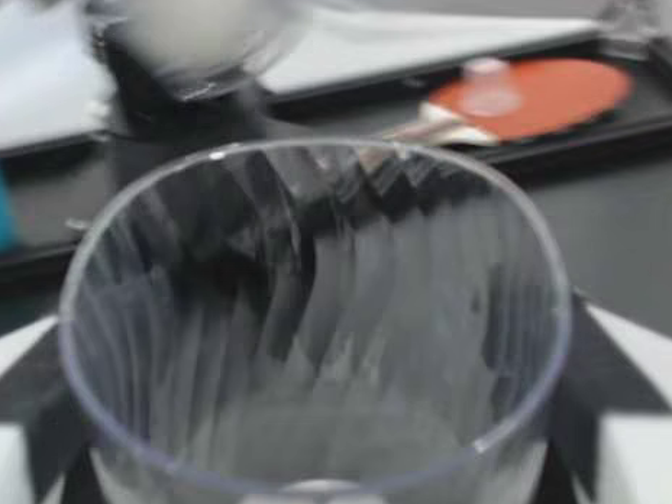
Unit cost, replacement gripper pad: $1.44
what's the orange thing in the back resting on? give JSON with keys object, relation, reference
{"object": "orange paddle", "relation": "on", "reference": "black tray-like surface"}
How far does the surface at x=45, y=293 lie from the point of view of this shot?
The camera is 66.8 cm from the surface at x=45, y=293.
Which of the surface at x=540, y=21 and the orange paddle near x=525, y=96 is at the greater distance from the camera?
The surface at x=540, y=21 sits farther back.
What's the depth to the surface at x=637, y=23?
Estimated at 87.0 cm.
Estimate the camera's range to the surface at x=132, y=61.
Around 61.9 cm.
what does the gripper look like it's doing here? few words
Possibly handling a clear cup
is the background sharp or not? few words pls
No, quite blurry
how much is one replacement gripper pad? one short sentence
A replacement gripper pad costs $1.44.
